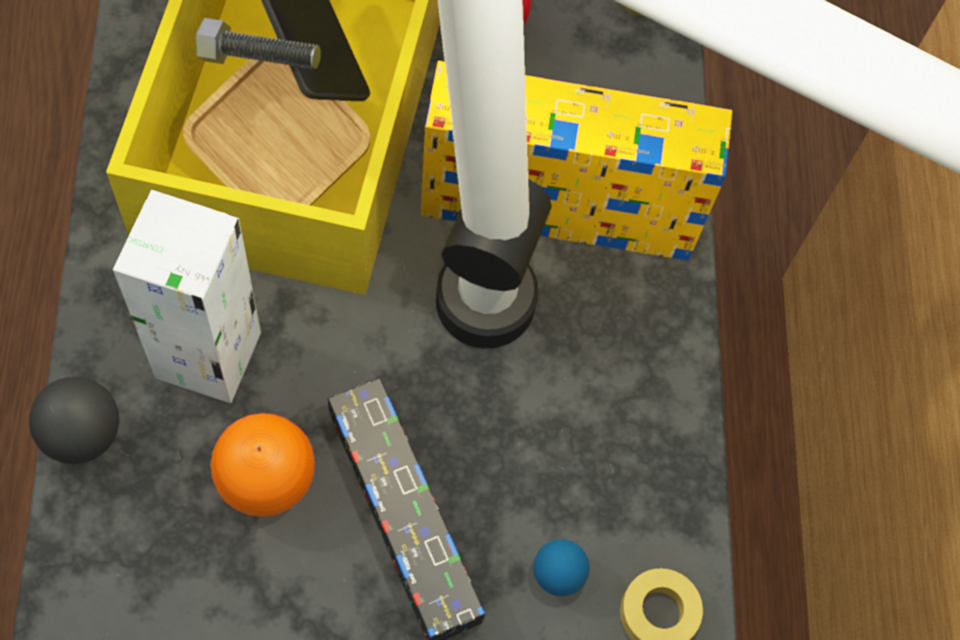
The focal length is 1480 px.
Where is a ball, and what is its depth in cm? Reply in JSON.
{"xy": [561, 567], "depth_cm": 110.0}
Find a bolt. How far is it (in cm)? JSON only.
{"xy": [251, 47], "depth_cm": 117.8}
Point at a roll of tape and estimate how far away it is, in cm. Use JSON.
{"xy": [666, 586], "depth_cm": 112.3}
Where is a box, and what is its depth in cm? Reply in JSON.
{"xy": [601, 164], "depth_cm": 113.1}
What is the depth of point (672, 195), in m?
1.158
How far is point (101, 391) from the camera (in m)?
1.122
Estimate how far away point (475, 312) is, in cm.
118.6
